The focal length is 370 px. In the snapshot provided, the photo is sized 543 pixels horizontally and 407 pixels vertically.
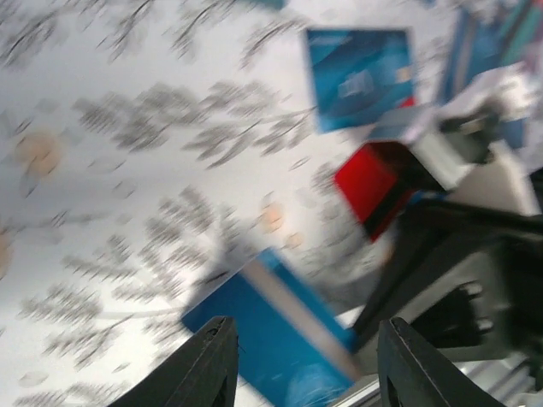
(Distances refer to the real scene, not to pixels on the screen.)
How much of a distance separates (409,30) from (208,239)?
17.9 centimetres

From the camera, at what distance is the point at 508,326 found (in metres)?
0.171

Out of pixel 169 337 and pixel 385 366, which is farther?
pixel 169 337

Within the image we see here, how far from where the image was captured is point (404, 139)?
16.2 cm

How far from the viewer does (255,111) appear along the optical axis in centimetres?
17.6

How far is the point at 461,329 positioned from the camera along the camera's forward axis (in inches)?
7.26

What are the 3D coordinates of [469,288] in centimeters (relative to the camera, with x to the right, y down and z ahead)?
(9.3, 4.0, 16.6)

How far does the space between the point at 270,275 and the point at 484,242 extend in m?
0.099

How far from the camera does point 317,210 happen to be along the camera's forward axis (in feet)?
0.658

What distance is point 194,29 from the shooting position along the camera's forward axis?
159mm

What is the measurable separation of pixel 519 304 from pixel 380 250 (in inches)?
3.20

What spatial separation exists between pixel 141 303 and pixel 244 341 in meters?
0.048

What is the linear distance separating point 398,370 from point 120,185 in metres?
0.121

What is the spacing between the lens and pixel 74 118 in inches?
5.51

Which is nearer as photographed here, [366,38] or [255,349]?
[255,349]

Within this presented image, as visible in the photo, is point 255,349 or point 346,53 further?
point 346,53

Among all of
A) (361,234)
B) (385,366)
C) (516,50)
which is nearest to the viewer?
(385,366)

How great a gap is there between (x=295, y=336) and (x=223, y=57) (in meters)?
0.130

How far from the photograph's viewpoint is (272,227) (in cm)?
18.6

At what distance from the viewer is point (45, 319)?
0.140 meters

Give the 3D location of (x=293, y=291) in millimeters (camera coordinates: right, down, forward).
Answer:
(10, 40, 168)

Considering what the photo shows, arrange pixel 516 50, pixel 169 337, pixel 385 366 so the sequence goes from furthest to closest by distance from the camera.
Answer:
pixel 516 50 > pixel 169 337 > pixel 385 366

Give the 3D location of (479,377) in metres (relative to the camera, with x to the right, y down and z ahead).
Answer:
(0.177, 0.148, 0.299)
